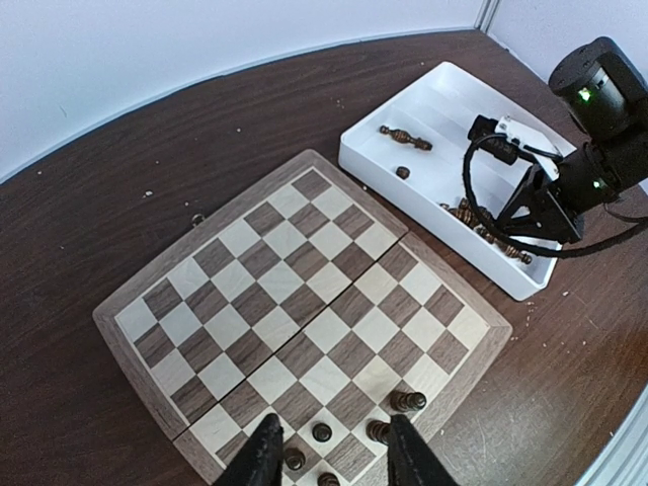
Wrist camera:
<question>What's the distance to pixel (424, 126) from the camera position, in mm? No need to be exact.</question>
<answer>429</answer>
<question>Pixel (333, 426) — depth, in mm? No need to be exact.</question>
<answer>246</answer>
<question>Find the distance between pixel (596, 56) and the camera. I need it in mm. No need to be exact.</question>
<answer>170</answer>
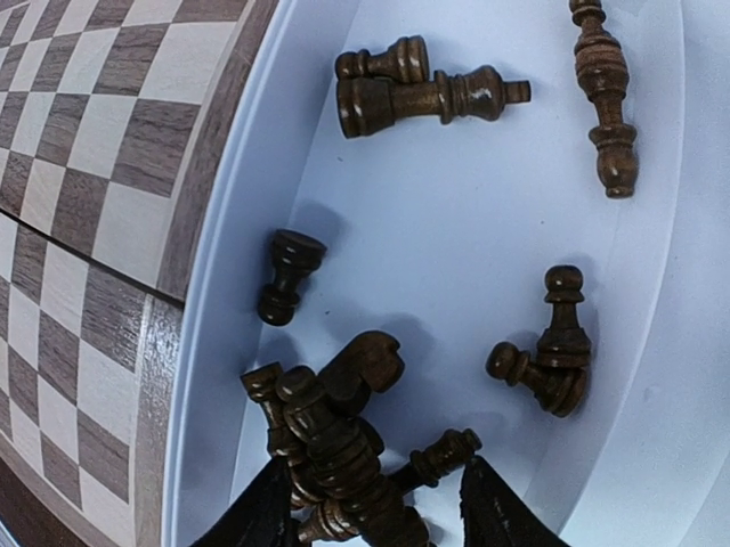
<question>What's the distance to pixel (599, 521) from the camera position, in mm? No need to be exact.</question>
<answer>100</answer>
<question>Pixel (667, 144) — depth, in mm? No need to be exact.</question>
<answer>77</answer>
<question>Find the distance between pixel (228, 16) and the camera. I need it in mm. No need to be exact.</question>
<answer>100</answer>
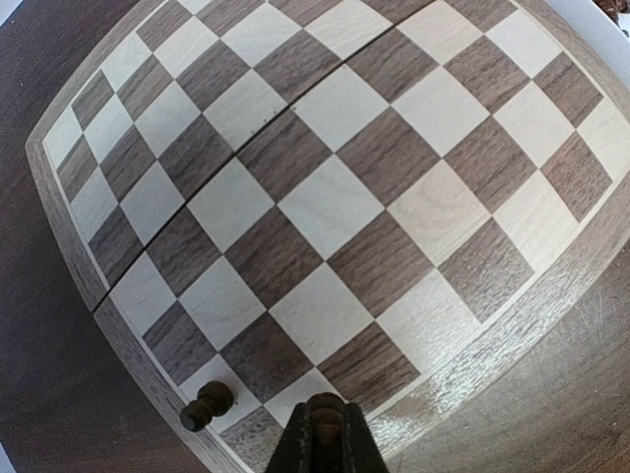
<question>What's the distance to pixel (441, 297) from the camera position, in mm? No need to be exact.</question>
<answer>121</answer>
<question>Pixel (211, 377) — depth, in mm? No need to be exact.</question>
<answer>134</answer>
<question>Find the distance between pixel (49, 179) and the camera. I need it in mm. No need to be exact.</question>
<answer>155</answer>
